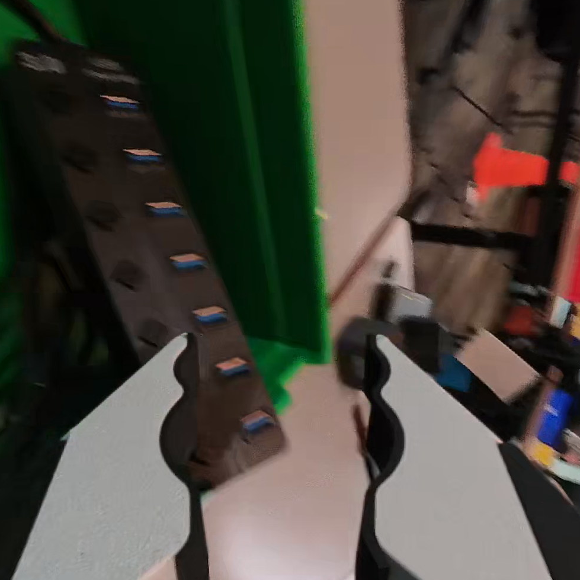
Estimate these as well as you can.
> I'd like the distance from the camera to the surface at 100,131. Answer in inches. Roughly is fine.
Approximately 7 inches.
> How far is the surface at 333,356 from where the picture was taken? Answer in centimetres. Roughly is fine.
That's 49 centimetres.
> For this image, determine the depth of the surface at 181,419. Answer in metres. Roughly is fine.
Around 0.10 metres.
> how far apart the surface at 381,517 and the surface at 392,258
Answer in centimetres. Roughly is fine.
49 centimetres or so.
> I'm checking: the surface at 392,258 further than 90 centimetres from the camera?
no
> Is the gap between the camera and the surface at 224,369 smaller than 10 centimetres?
no
